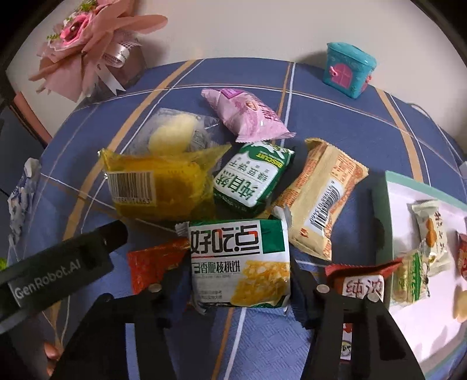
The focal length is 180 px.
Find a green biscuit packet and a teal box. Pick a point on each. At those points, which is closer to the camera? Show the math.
Green biscuit packet: at (254, 178), depth ≈ 13.4 cm
Teal box: at (347, 70), depth ≈ 18.2 cm
Comparison: 13.4 < 18.2
Closer: green biscuit packet
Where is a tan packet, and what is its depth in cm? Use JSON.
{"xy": [321, 196], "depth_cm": 11.1}
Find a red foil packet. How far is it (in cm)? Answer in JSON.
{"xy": [152, 263], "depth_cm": 13.2}
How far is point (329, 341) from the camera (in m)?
0.043
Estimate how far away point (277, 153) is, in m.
0.142
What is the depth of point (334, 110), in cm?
20.0
